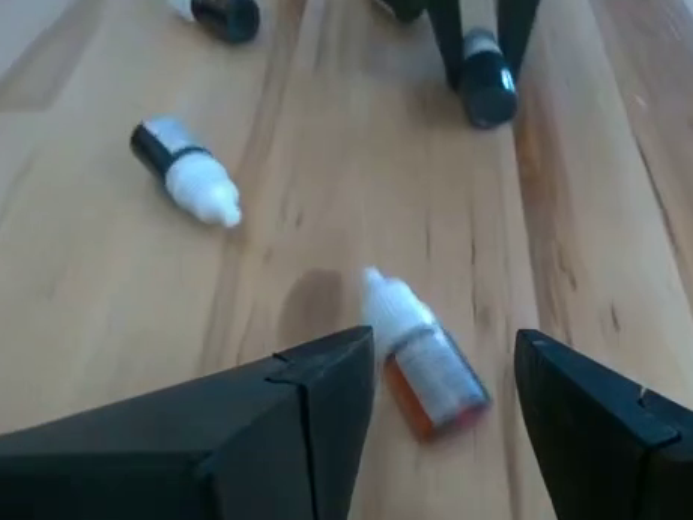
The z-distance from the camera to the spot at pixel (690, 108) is 6.6 in.
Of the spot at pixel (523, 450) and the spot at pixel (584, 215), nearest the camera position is the spot at pixel (523, 450).
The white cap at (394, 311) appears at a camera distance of 4.9 in.
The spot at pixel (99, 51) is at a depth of 8.9 in.
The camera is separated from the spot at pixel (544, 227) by 5.8 in.
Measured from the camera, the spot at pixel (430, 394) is 4.4 in away.
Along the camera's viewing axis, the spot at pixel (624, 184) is 6.0 in out.
